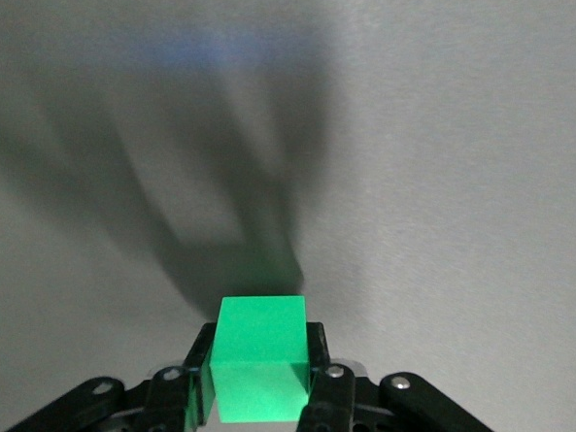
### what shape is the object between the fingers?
a block, roughly a cube

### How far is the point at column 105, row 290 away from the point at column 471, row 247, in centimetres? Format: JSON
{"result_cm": 15.6}

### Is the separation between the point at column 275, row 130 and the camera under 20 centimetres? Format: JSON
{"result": true}

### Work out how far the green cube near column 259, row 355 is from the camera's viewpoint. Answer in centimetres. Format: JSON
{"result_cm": 13.5}

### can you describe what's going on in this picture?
a black gripper with visible screws is holding a bright green block at the bottom of the view. behind it is a plain grey surface with a dark, blurry shadow spreading up and to the left, plus a faint bluish patch near the top.

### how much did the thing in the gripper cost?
can't tell from the photo

